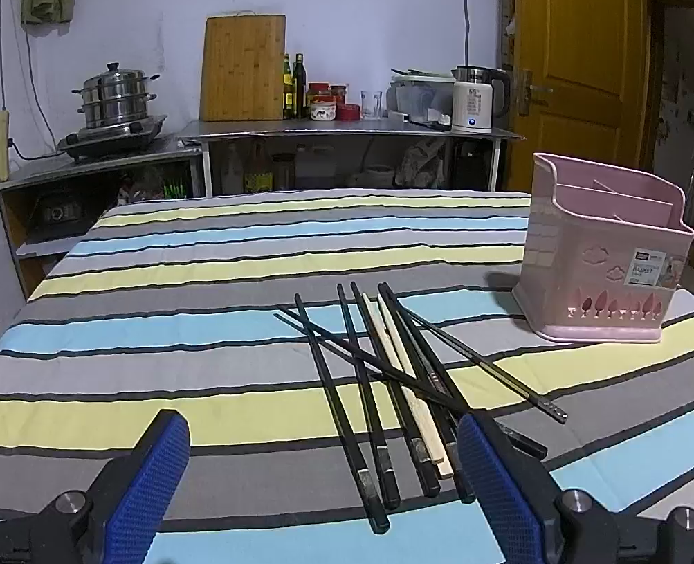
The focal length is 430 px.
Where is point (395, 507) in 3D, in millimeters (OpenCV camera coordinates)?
(26, 113, 192)

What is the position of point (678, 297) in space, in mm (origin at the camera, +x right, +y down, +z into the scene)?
(395, 14, 393)

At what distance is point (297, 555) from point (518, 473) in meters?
0.136

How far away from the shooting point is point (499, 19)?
1.612 metres

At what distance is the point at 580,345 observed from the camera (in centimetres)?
31.8

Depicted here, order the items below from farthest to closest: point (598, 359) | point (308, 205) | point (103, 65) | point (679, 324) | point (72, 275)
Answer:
point (103, 65) > point (308, 205) > point (72, 275) > point (679, 324) > point (598, 359)

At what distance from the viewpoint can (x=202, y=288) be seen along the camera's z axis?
38.5 cm

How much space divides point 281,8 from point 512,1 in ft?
3.071

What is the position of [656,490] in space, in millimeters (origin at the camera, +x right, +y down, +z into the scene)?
(189, 122, 182)

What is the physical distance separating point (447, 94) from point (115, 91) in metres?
1.186

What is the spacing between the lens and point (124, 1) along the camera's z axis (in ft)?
4.071

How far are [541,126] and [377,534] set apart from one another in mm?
1716

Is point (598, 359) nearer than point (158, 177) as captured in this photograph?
Yes

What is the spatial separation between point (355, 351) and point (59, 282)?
33.2 centimetres

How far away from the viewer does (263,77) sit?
1473 millimetres

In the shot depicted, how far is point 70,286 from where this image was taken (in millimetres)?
382

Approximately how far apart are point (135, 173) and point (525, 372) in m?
1.325

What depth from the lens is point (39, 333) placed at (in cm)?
30.4

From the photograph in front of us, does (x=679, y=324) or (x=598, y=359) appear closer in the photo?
(x=598, y=359)

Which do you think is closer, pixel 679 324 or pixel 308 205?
pixel 679 324

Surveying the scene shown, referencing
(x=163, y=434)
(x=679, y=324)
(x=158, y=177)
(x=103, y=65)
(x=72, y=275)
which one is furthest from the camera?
(x=103, y=65)

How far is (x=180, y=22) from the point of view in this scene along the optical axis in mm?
1352

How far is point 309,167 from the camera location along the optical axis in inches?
63.89
